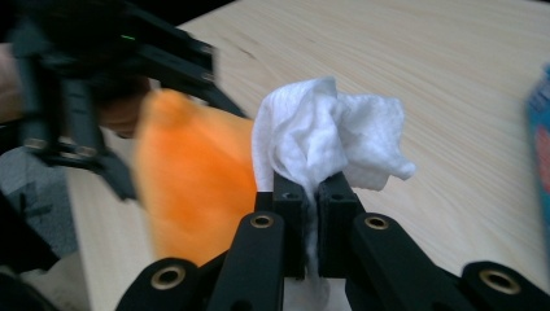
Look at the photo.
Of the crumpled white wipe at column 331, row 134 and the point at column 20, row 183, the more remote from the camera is the point at column 20, row 183.
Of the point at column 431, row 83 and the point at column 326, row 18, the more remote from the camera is the point at column 326, row 18.
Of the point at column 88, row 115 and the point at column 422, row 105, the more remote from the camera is the point at column 422, row 105.
